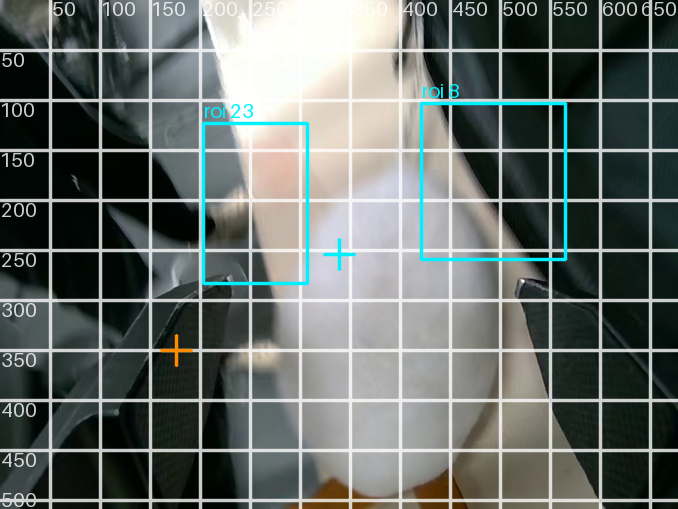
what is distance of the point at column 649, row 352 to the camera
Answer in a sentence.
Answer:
The point at column 649, row 352 lies at roughly 6.3 centimetres from the camera.
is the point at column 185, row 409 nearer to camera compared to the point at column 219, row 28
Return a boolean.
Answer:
True
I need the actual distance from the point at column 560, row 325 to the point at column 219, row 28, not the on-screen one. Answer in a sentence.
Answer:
The segment joining the point at column 560, row 325 and the point at column 219, row 28 has a length of 29.8 centimetres.
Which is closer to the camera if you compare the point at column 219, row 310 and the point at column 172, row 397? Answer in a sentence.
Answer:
In the depth comparison of the point at column 219, row 310 and the point at column 172, row 397, the closer one is the point at column 172, row 397.
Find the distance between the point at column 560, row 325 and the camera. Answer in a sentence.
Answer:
The image puts the point at column 560, row 325 at a depth of 8.2 centimetres.
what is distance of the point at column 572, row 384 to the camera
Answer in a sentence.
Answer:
The estimated depth of the point at column 572, row 384 from the camera is 7.7 centimetres.
